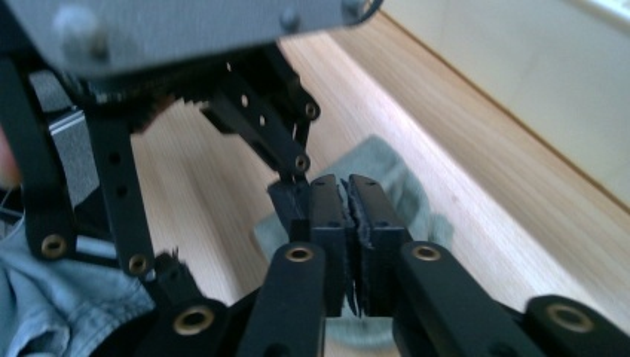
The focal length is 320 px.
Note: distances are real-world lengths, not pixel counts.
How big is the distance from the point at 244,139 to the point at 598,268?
0.17 m

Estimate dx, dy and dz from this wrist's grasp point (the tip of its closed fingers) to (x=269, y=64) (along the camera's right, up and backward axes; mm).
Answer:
(-26, 50, -11)

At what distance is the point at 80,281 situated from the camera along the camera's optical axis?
0.27 m

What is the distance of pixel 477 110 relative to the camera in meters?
0.20

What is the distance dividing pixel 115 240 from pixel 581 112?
192 mm

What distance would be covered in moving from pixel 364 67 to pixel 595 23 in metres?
0.13

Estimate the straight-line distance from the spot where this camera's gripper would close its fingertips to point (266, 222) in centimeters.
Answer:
7.7

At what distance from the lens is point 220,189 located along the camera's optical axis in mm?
199

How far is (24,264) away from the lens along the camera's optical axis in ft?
0.80

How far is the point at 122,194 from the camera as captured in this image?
0.317 feet

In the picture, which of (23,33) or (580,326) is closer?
(580,326)

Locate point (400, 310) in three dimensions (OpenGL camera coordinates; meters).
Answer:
(0.018, -0.027, -0.067)

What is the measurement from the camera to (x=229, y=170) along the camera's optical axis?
20.5 cm

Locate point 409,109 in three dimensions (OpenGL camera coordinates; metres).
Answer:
(0.060, 0.044, -0.204)

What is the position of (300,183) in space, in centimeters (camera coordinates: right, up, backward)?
(-0.6, -0.2, -13.1)

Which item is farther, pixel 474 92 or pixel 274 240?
pixel 474 92

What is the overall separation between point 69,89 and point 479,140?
19.0 centimetres

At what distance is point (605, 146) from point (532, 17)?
6.6 centimetres

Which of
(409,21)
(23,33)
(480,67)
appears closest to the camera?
(23,33)

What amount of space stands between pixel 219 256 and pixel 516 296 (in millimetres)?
149

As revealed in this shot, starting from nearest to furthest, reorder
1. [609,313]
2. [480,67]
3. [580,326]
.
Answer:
[580,326], [609,313], [480,67]

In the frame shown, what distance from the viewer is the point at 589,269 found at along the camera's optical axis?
0.481 feet

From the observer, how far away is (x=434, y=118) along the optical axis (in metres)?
0.20

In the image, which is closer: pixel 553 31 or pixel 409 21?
pixel 553 31

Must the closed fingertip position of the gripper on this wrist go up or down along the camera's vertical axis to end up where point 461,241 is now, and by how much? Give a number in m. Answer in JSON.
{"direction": "down", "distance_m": 0.025}

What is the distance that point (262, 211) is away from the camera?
187mm

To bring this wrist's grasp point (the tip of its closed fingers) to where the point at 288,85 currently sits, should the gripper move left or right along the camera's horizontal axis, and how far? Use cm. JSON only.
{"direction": "left", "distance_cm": 1.9}
